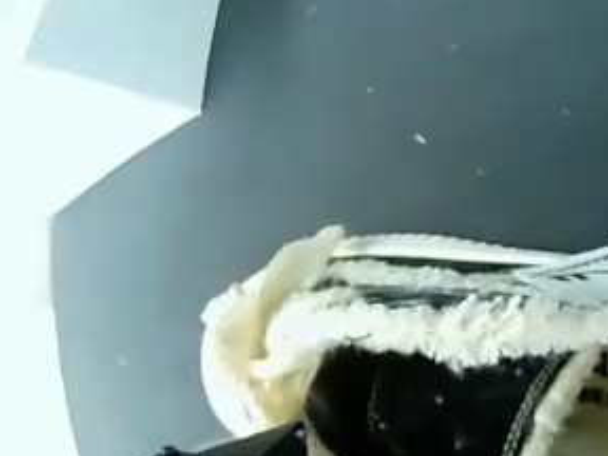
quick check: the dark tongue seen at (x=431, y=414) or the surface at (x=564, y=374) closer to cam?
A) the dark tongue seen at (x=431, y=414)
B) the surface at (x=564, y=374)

B

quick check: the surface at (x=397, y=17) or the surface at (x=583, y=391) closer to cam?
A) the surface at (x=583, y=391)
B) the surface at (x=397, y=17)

A

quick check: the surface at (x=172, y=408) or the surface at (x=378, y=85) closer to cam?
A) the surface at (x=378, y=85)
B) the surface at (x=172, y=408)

A

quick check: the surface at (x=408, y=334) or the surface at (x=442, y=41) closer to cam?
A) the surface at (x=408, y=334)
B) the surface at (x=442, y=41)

A

